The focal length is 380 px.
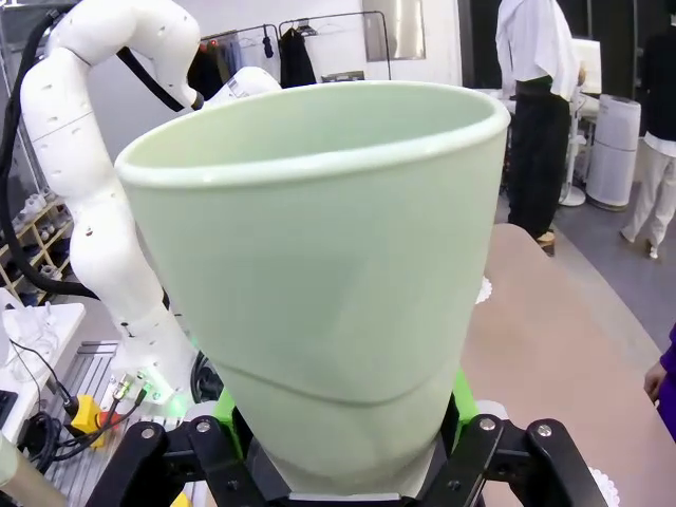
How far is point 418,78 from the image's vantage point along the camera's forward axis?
3579mm

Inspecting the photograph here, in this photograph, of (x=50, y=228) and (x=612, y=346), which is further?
(x=50, y=228)

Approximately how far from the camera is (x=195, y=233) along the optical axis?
0.06 meters

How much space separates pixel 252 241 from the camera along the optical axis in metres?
0.06

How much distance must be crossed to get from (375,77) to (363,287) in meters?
3.96

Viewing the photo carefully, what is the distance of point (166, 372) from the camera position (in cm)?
64.2

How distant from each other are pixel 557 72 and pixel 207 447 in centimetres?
204.1

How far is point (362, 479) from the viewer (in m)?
0.10

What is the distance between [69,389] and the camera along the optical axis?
697 millimetres

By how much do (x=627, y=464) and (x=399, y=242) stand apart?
0.49m

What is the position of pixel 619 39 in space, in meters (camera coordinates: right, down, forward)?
(3.336, -2.713, 3.191)

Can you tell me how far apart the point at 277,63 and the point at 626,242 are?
131.07 inches

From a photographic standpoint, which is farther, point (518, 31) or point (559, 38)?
point (518, 31)

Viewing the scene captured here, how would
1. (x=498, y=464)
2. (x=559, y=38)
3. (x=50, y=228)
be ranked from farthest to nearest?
(x=50, y=228) > (x=559, y=38) > (x=498, y=464)

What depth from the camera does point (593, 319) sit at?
52.6cm

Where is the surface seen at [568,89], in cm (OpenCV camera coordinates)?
(112.3, -87.1, 154.8)

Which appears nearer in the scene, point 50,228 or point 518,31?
point 518,31

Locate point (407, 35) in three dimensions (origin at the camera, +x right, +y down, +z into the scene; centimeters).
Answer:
(62.8, -226.5, 331.2)

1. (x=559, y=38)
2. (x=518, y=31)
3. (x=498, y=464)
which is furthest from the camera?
(x=518, y=31)

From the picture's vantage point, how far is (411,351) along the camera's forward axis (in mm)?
75

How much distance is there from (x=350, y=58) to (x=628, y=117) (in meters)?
2.57

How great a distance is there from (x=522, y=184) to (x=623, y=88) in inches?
132.00

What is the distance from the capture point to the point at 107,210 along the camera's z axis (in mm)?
493
